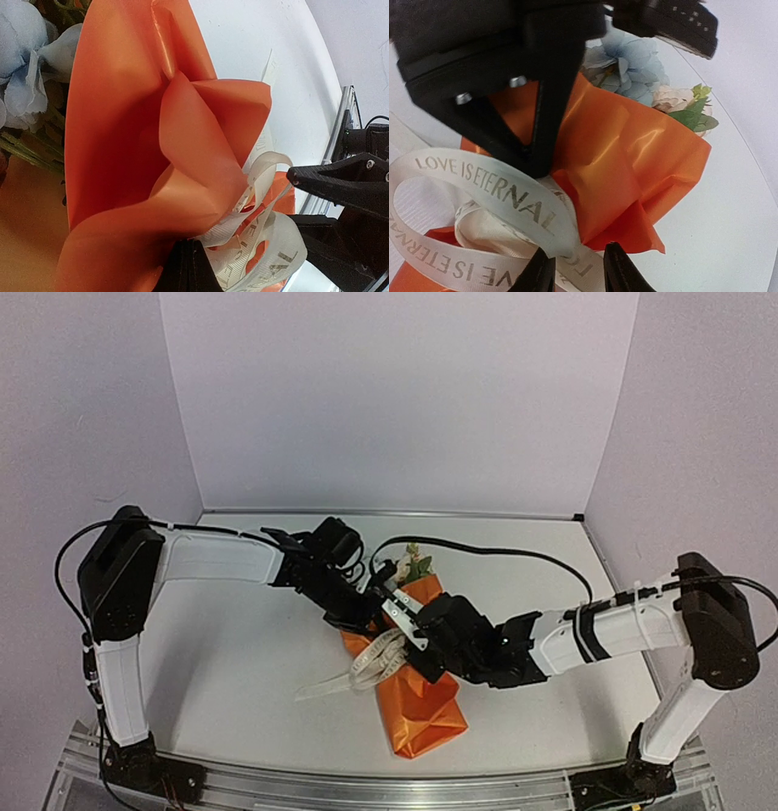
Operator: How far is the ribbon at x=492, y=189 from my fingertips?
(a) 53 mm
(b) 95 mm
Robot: (a)
